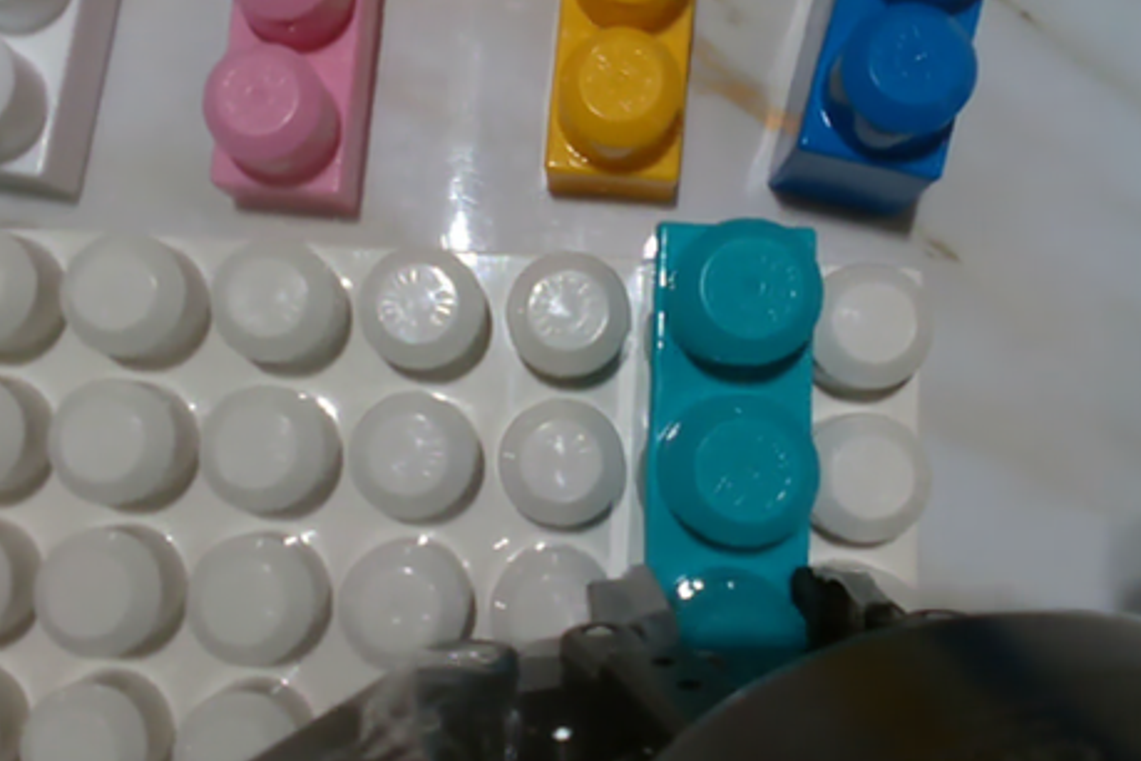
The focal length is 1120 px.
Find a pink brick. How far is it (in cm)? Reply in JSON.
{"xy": [287, 167], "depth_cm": 25.2}
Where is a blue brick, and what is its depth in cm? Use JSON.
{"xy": [861, 157], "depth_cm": 24.0}
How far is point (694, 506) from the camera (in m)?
0.189
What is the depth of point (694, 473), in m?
0.193
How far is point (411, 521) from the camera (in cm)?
24.6
